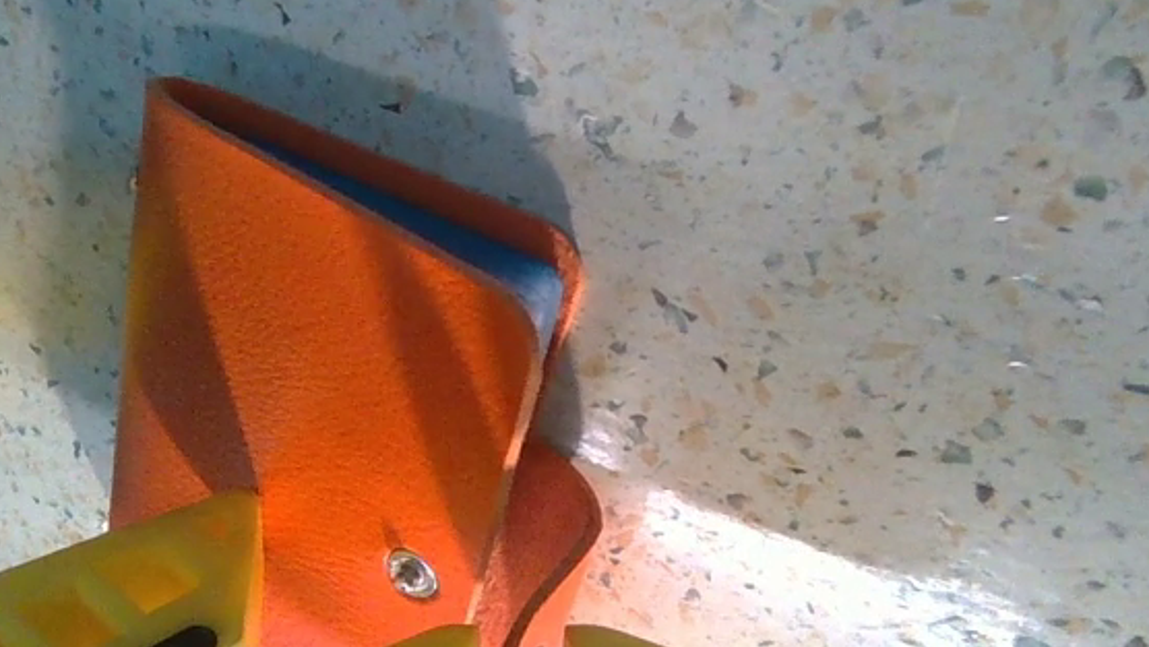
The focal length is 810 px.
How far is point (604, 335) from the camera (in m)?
0.109
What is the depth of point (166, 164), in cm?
11.0
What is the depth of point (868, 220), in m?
0.091
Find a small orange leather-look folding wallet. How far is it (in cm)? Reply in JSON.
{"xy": [348, 321], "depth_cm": 10.3}
